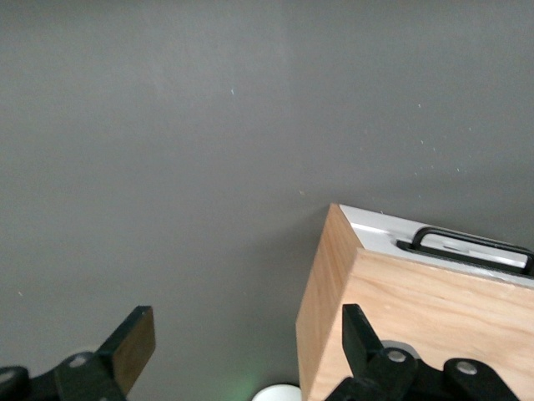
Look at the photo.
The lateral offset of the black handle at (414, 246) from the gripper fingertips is 19.7 centimeters to the right.
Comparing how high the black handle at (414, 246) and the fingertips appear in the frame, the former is higher.
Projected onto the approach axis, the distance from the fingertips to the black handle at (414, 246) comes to 25.2 centimeters.
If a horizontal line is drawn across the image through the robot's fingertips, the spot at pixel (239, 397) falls below it.
